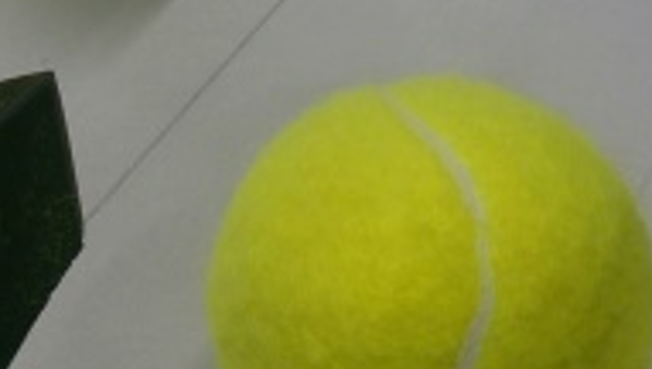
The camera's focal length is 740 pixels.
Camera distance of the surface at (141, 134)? 15.9 centimeters
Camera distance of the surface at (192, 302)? 14.4 centimeters
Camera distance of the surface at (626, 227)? 9.3 centimeters
